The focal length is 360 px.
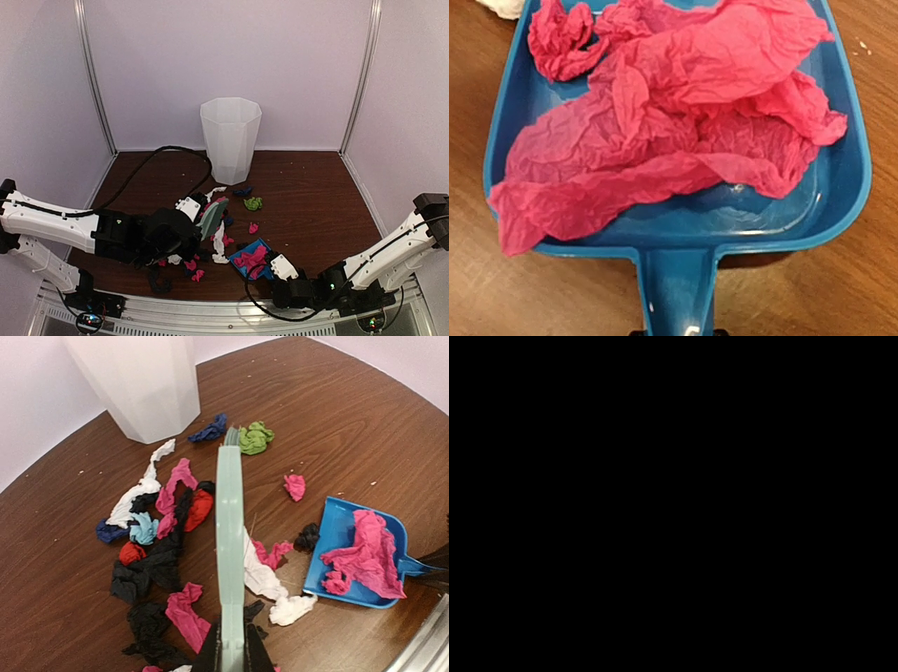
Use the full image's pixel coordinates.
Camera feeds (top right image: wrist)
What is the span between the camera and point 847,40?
0.470 feet

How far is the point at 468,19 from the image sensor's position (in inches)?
5.67

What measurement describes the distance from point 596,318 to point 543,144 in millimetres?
56

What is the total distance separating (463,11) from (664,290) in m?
0.162

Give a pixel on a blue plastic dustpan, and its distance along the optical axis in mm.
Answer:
(853,170), 97 mm

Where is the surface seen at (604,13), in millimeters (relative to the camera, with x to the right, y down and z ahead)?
(-24, -55, 116)

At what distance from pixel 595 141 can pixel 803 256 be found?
0.251 feet

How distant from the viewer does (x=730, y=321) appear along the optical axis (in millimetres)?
105

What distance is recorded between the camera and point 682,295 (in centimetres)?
8.5

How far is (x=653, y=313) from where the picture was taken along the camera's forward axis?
84mm

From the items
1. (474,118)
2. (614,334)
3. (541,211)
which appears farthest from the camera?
(474,118)

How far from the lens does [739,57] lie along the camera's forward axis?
84 millimetres

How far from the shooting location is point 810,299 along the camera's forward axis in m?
0.107

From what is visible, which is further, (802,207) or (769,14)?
(802,207)

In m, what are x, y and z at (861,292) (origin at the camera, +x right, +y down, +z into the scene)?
(0.065, 0.044, 0.107)

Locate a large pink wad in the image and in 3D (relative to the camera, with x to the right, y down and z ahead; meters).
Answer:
[667, 107], at (-0.002, -0.016, 0.092)

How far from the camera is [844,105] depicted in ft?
0.345

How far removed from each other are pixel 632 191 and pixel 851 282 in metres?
0.082

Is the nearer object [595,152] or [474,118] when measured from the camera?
[595,152]
